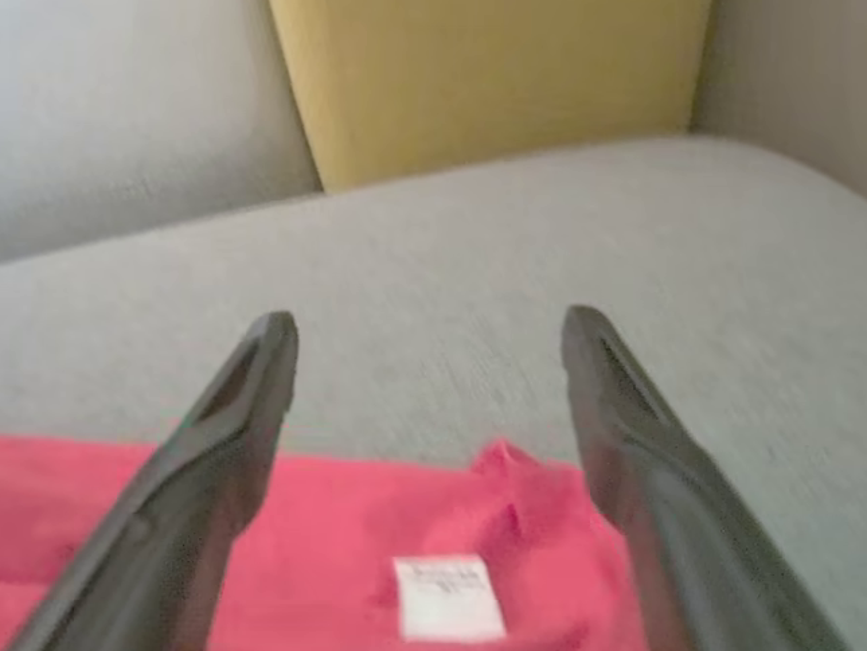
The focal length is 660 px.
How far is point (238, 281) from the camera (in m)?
0.323
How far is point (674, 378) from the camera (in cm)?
25.0
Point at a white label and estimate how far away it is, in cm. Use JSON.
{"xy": [444, 597], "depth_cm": 17.7}
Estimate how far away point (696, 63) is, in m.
0.507
